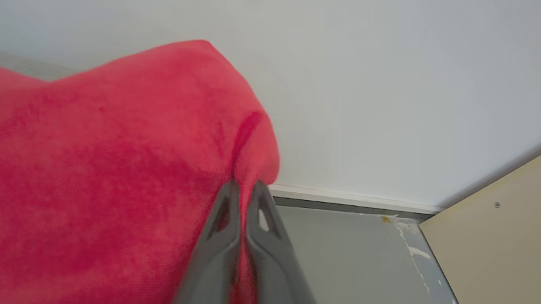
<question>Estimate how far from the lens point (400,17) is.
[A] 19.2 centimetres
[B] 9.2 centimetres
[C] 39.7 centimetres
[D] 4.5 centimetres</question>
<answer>[C] 39.7 centimetres</answer>
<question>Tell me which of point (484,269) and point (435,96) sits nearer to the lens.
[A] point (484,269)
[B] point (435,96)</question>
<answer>[B] point (435,96)</answer>
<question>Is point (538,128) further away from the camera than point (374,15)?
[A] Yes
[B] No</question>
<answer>[A] Yes</answer>
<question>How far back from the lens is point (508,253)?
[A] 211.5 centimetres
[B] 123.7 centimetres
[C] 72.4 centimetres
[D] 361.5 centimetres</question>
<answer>[C] 72.4 centimetres</answer>
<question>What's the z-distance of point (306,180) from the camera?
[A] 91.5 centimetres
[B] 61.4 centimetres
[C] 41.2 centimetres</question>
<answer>[B] 61.4 centimetres</answer>
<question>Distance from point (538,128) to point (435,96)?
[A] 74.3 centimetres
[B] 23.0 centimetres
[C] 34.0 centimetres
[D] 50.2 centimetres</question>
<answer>[C] 34.0 centimetres</answer>
